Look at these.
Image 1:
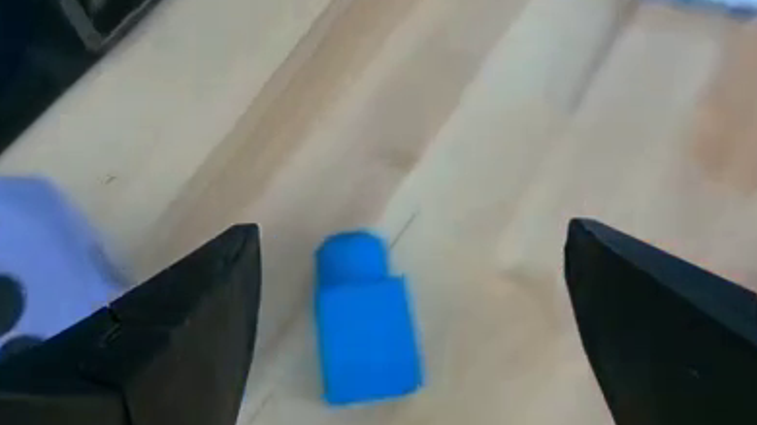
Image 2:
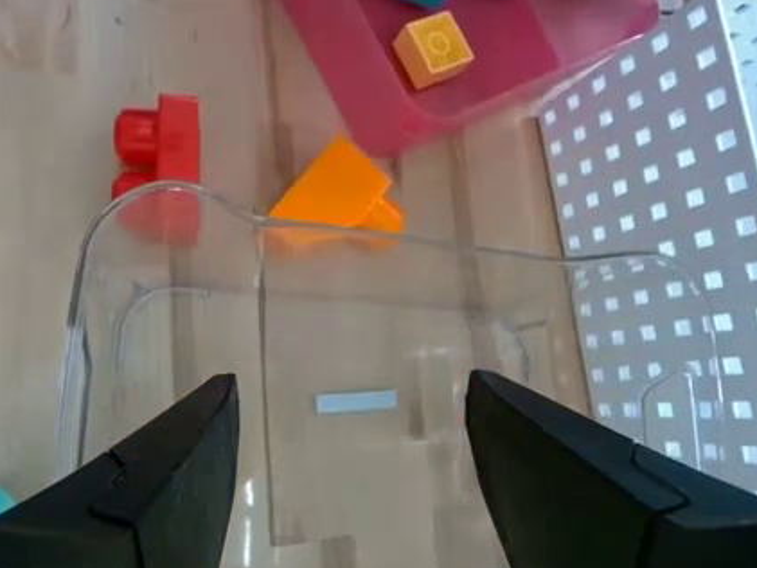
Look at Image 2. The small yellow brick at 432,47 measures 4 cm across.
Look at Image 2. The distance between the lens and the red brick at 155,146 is 27 cm.
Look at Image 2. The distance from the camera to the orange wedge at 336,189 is 29 cm.
